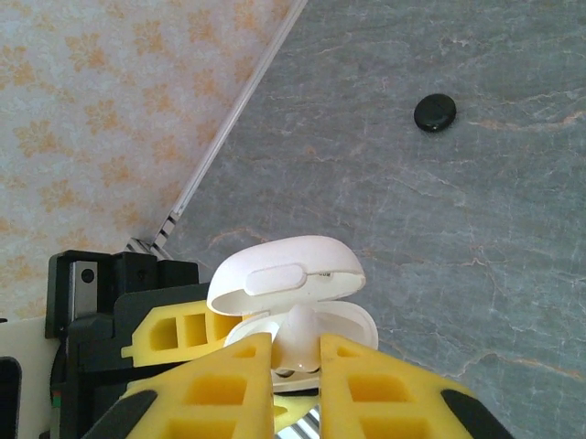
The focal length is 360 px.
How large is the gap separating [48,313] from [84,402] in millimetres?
40

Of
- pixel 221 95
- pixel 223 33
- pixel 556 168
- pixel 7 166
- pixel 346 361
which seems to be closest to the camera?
pixel 346 361

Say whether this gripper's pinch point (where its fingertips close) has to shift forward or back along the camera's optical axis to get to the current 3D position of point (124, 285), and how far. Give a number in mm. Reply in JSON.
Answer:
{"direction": "forward", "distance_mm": 68}

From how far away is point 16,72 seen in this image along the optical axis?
457mm

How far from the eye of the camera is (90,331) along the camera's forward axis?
13.3 centimetres

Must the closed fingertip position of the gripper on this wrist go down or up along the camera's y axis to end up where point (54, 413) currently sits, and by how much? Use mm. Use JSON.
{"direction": "down", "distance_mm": 41}

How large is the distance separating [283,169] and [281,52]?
0.739ft

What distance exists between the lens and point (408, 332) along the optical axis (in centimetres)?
40.3

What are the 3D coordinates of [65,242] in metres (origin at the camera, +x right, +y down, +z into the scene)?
(-0.393, 0.045, 0.603)

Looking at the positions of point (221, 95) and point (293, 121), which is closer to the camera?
point (293, 121)

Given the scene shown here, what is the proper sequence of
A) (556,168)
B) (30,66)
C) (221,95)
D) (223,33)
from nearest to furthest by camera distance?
(556,168), (30,66), (223,33), (221,95)

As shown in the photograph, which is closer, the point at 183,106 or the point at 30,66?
the point at 30,66

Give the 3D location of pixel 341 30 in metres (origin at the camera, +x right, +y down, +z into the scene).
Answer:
(0.071, -0.297, 0.568)

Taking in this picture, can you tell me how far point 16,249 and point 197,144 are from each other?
0.344 meters

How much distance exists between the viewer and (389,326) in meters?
0.415

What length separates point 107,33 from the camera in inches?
20.05

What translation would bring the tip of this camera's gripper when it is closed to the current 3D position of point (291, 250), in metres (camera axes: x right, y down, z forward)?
(-0.002, -0.026, 0.007)

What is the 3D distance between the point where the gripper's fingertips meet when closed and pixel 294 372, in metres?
0.016

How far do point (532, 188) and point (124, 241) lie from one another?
2.178ft

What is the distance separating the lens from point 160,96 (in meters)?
0.608

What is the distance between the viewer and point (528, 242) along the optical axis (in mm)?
368

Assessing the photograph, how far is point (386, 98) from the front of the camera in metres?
0.495

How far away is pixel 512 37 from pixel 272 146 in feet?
1.150

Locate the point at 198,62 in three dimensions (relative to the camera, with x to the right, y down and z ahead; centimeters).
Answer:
(-17.4, -27.2, 62.9)

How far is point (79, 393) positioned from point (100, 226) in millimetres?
575

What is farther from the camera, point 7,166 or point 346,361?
point 7,166

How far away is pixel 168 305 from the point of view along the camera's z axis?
4.99 inches
